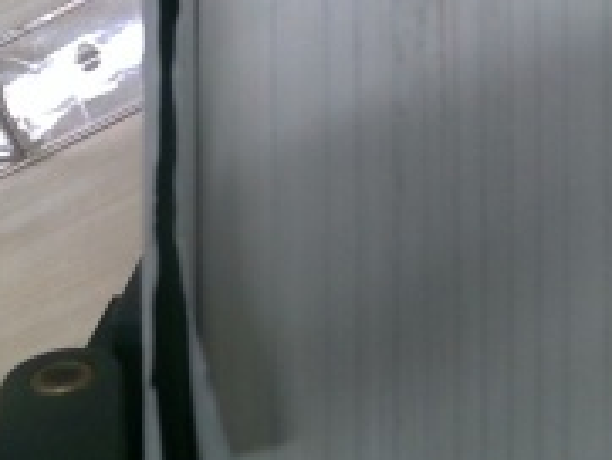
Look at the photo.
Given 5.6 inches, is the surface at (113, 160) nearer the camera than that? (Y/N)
N
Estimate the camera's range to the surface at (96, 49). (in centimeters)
27.1 centimeters
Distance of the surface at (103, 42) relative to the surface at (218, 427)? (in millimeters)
234 millimeters
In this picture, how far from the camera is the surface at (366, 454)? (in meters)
0.063 meters
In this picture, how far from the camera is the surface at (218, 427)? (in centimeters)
6.5 centimeters
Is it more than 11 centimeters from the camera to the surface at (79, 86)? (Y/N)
Y
